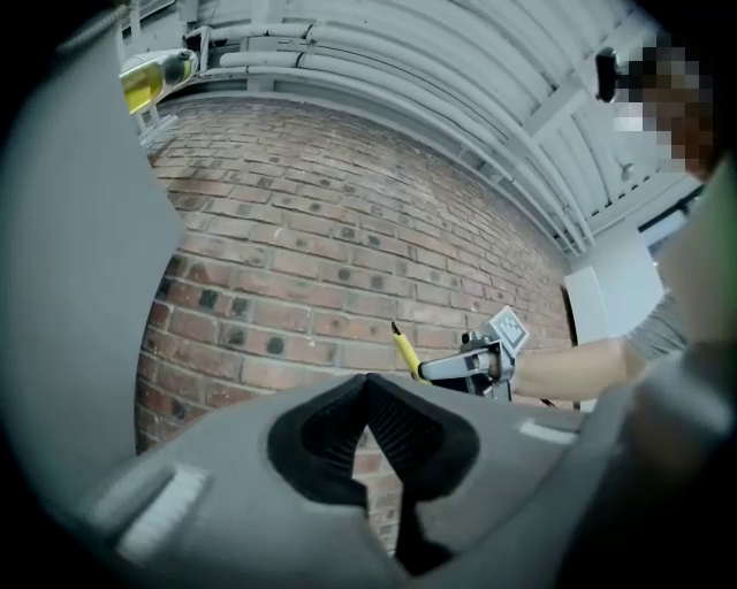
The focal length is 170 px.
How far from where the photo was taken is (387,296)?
43.0 cm

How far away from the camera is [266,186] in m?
0.411

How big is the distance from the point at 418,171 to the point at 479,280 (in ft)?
1.831

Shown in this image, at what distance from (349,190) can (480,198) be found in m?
0.848

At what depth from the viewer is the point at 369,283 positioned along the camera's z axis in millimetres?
421

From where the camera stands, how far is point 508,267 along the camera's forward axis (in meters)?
0.708

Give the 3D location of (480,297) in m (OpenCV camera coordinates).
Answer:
(0.396, 0.016, 0.555)

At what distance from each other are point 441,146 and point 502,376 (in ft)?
4.613

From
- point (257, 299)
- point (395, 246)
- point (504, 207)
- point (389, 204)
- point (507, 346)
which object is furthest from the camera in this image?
point (504, 207)

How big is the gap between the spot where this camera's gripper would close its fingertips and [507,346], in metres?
0.216

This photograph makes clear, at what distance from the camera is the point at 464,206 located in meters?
0.735

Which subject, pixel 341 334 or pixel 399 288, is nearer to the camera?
pixel 341 334

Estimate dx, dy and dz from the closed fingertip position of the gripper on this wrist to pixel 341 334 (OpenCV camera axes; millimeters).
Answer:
(-66, 35, 251)

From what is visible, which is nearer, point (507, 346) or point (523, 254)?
point (507, 346)

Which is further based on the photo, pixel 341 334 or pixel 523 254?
pixel 523 254

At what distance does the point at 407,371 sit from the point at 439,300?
0.220m

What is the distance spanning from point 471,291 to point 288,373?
0.584 m

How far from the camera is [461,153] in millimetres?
992

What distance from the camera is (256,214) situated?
1.235ft

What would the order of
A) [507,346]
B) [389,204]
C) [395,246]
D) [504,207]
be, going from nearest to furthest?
[507,346] < [395,246] < [389,204] < [504,207]

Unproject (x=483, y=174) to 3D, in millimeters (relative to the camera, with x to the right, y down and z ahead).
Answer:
(916, -956, 1087)

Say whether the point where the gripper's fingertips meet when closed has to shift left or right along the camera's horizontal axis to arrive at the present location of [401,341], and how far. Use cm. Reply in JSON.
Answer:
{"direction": "right", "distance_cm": 3.8}

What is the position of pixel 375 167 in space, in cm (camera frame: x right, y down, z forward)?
(2.8, -49.6, 59.8)

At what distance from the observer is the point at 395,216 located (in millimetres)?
531

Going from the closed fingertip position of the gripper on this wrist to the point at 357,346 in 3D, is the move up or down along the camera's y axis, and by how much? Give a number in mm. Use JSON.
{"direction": "down", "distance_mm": 63}

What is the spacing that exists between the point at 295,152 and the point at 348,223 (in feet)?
1.221

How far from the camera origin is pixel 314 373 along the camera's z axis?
319 mm
